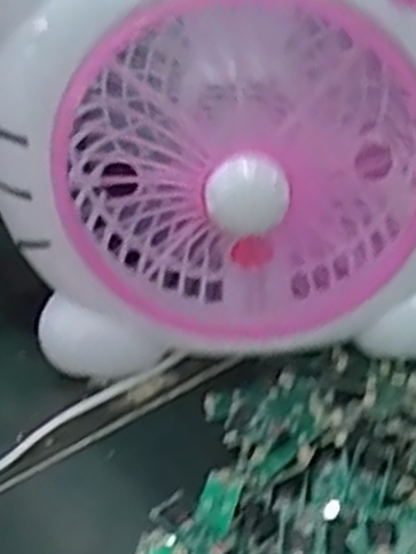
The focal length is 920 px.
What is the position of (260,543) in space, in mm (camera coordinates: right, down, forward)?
(25, 126, 424)

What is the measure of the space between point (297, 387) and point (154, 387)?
88mm

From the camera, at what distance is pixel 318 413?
456 mm

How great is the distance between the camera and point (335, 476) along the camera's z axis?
44.2cm

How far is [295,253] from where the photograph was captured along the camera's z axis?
556mm

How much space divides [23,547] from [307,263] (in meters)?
0.233

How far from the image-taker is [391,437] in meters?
0.451

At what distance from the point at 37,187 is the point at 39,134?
1.15 inches

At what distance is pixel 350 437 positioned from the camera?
450 millimetres

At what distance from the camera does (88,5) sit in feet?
1.396

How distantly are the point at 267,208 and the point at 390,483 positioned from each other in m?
0.146

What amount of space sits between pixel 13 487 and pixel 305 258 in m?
0.216

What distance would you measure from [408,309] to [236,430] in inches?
4.61

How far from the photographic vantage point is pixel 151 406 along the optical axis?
530 millimetres

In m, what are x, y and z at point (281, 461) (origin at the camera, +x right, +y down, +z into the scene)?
(0.037, 0.093, 0.452)

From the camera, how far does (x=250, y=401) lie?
0.503 metres

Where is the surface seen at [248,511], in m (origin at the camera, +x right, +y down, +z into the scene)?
(0.020, 0.116, 0.446)

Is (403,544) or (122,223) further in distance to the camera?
(122,223)

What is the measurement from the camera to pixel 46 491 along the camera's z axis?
0.489m
